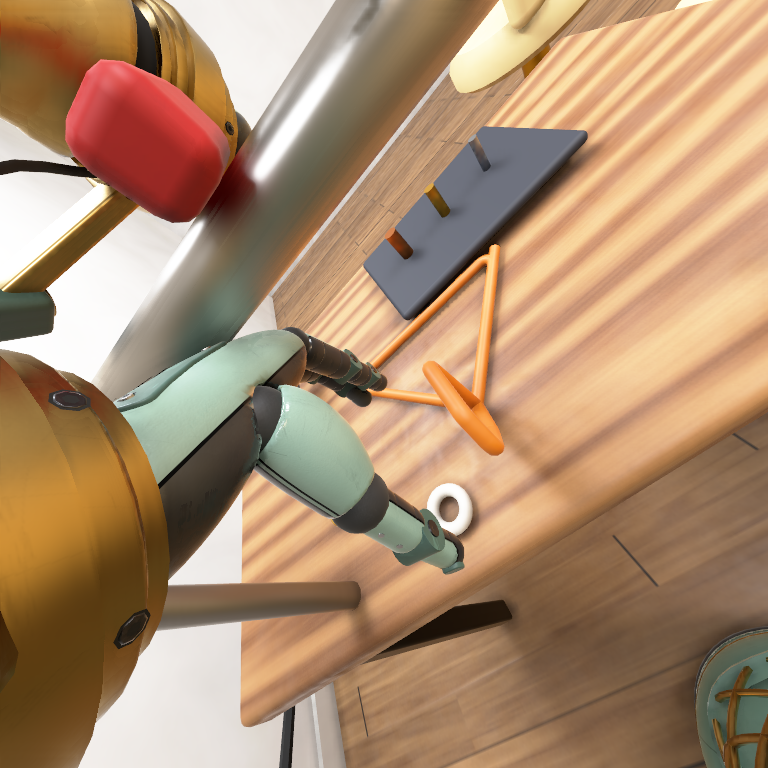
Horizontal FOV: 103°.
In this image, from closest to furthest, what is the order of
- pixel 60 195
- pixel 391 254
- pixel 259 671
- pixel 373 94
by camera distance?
pixel 373 94 → pixel 259 671 → pixel 391 254 → pixel 60 195

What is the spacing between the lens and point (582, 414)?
257mm

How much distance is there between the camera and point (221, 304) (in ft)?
0.282

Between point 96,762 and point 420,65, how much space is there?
1.293 metres

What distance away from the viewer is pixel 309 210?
0.260ft

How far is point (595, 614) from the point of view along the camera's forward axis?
2.490 feet

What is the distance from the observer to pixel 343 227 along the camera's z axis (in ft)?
9.844

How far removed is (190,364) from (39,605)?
2.07 inches

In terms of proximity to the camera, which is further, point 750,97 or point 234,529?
point 234,529

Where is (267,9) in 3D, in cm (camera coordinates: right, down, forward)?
(-87.5, -281.2, 228.3)

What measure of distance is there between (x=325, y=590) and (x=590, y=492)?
253 millimetres

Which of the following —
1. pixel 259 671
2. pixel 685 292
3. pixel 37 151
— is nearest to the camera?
pixel 685 292

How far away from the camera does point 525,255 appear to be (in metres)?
0.366

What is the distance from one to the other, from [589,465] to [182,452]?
0.276 meters

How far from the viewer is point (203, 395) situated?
63mm

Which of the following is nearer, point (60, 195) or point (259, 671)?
point (259, 671)

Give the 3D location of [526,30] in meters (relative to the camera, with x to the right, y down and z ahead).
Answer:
(0.443, -1.100, 0.946)

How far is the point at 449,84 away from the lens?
2730 millimetres

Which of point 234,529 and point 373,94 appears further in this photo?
point 234,529

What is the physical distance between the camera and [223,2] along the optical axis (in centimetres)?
219.9

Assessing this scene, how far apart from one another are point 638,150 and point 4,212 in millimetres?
2664

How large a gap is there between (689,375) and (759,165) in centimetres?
19.1

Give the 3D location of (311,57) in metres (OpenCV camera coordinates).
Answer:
(-0.016, -0.071, 0.066)
